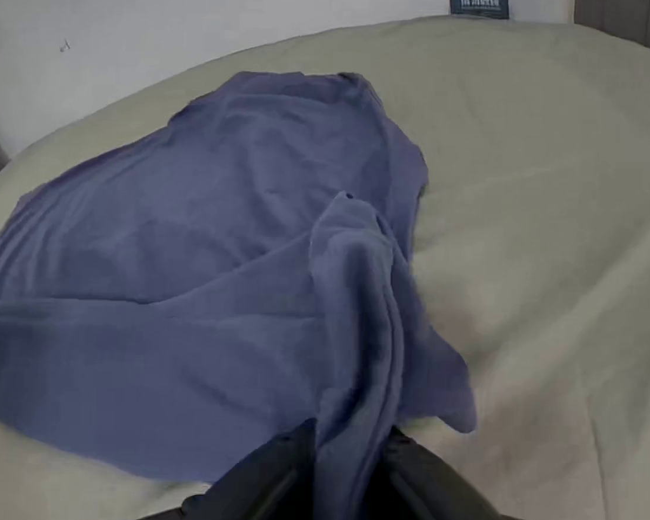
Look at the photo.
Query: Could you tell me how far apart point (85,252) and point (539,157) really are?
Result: Approximately 0.397 m.
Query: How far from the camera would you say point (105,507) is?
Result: Approximately 0.128 m.
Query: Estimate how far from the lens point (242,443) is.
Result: Approximately 0.138 m.
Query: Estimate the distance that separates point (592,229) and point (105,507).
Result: Approximately 0.339 m.
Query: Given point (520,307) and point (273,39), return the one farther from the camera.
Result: Point (273,39).
